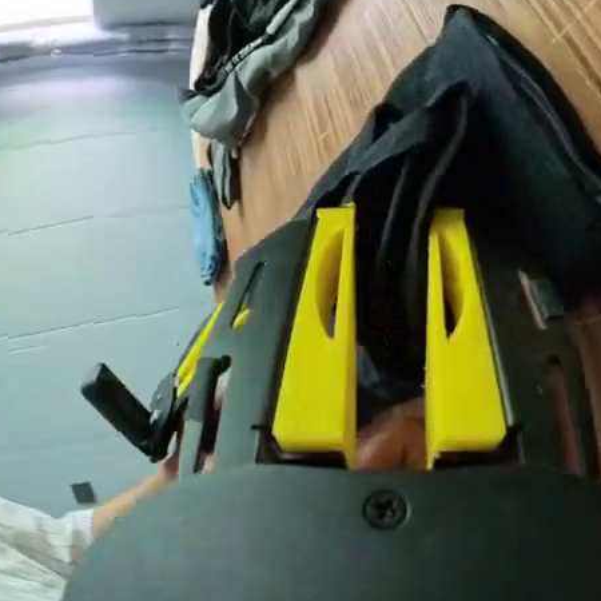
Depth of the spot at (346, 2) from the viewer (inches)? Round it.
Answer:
13
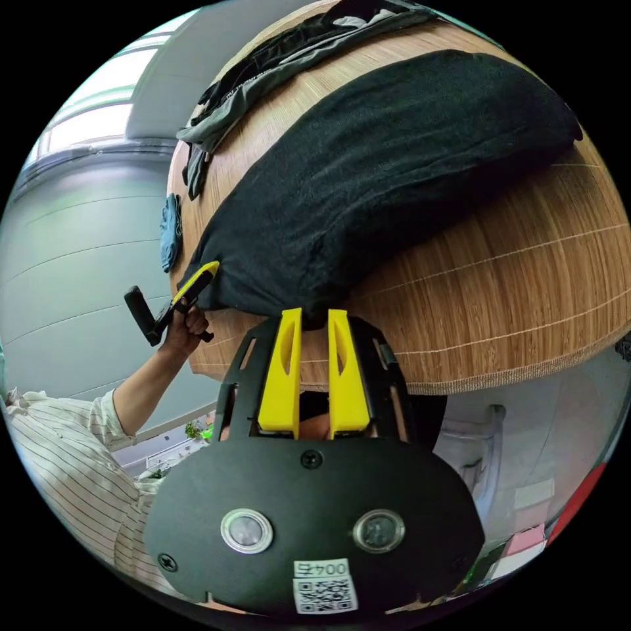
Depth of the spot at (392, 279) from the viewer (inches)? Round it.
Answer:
7
